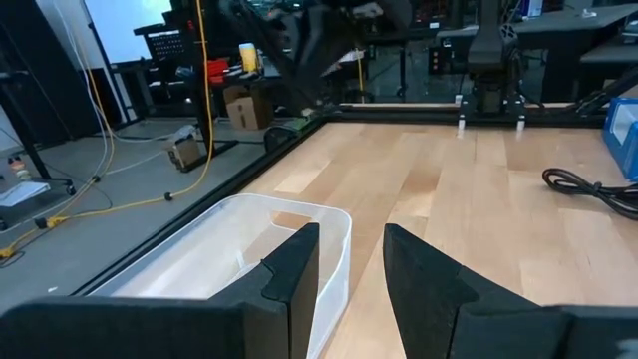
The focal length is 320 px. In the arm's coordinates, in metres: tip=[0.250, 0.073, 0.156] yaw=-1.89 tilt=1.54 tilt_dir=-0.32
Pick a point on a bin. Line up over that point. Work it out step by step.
Bin: pixel (249, 234)
Spot straight below the gripper: below the picture
Offset right in the picture ≈ -0.106 m
Offset up in the picture ≈ 0.232 m
Picture right, in the arm's axes = (cos(yaw), sin(yaw)) = (cos(-1.89), sin(-1.89)) = (-0.314, -0.949)
Picture up, in the arm's axes = (-sin(yaw), cos(yaw)) = (0.949, -0.314)
Move = offset right × picture right + offset up × picture up = -0.106 × (-0.314, -0.949) + 0.232 × (0.949, -0.314) = (0.253, 0.028) m
New position = tip + move = (0.250, 0.073) + (0.253, 0.028) = (0.503, 0.101) m
Distance to move = √(0.253² + 0.028²) = 0.255 m
Lined up before the move (within 0.02 m)? 0.255 ≥ 0.02, so no
